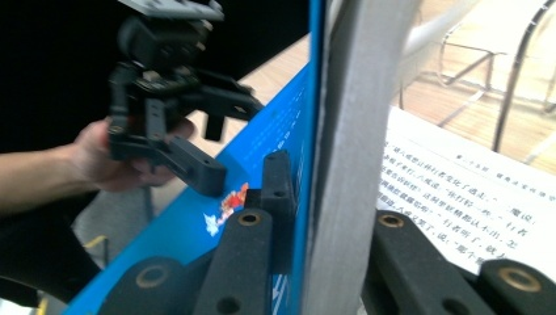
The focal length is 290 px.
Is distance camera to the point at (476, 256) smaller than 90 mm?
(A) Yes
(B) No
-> B
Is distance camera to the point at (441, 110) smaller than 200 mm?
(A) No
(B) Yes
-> A
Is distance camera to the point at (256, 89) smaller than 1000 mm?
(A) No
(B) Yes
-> B
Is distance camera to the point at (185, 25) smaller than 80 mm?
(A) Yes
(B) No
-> B
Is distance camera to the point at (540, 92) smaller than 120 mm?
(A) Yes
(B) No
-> B
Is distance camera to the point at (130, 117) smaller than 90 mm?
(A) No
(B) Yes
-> A
